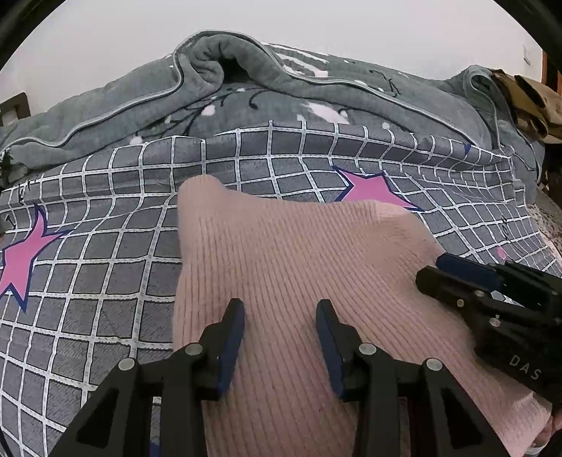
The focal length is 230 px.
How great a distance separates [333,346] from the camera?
8.1 centimetres

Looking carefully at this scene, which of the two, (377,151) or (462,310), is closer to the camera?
(462,310)

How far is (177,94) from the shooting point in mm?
261

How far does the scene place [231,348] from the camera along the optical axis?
0.280 feet

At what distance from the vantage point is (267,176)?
0.923ft

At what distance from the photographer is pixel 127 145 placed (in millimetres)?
250

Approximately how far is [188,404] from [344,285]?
0.371ft

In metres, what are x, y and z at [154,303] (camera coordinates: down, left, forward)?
(0.054, 0.095, 0.146)

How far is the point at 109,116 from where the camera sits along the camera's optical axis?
234 millimetres

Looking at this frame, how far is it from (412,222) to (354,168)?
0.513 feet

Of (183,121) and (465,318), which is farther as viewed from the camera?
(183,121)

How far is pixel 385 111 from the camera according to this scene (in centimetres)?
30.7

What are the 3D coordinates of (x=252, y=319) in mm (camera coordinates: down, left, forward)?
(49, 15, 117)

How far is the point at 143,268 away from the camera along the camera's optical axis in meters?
0.170

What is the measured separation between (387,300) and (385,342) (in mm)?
30

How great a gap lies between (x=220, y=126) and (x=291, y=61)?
0.237 metres

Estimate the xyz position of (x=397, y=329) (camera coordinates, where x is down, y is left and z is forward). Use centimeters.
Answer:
(5.5, -6.6, 10.9)

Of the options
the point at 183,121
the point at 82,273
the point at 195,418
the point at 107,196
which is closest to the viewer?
the point at 195,418

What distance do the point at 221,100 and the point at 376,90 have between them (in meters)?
0.247

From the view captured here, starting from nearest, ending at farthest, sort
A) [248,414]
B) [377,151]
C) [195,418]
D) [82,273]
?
[195,418]
[248,414]
[82,273]
[377,151]

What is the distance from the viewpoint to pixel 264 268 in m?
0.146

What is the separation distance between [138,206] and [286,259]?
0.195m

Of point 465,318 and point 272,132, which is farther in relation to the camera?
point 272,132
